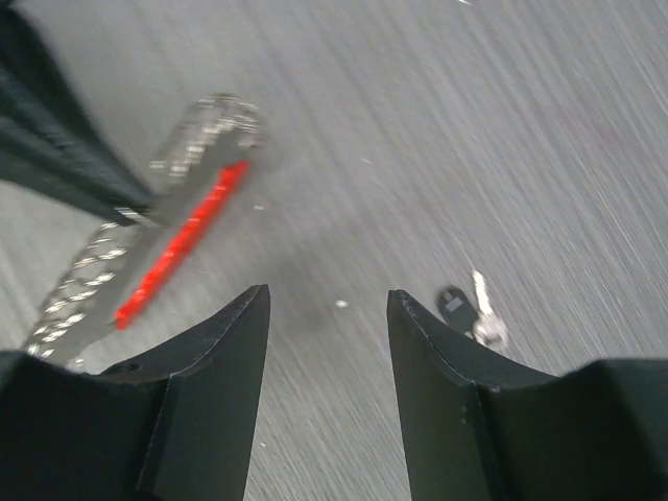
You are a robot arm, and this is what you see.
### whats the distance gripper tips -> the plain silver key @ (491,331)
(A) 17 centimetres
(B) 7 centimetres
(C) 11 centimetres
A

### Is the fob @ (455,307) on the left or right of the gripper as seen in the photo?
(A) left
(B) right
B

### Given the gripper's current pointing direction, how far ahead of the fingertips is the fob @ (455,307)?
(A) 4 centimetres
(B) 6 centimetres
B

